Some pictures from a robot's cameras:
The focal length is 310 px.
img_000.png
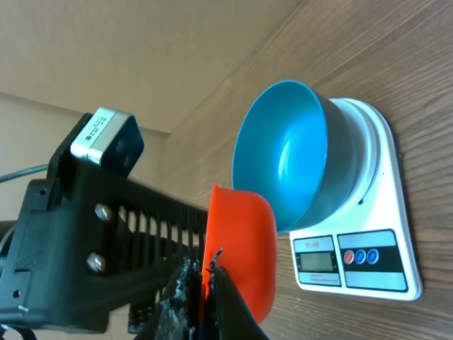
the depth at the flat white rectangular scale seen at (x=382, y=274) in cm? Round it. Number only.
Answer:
30
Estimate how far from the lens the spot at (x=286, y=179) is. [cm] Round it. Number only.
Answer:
40
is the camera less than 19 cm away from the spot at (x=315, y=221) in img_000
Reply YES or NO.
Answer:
NO
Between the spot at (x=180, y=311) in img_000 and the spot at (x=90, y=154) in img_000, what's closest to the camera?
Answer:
spot at (x=180, y=311) in img_000
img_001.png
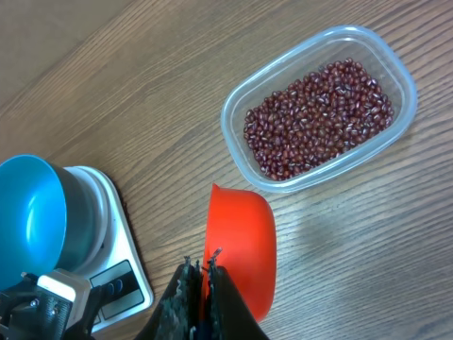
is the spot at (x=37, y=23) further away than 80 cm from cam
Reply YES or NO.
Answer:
NO
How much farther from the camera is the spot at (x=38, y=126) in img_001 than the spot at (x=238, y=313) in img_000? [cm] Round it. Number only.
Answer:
44
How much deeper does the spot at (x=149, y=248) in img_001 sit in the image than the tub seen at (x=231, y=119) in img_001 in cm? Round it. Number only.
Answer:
8
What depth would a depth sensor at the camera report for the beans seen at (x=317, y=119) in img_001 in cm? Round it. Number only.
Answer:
29
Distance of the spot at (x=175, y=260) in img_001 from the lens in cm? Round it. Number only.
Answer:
37
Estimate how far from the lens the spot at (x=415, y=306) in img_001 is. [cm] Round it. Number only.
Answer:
28
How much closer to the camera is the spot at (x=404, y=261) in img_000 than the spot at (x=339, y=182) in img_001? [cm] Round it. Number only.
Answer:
4
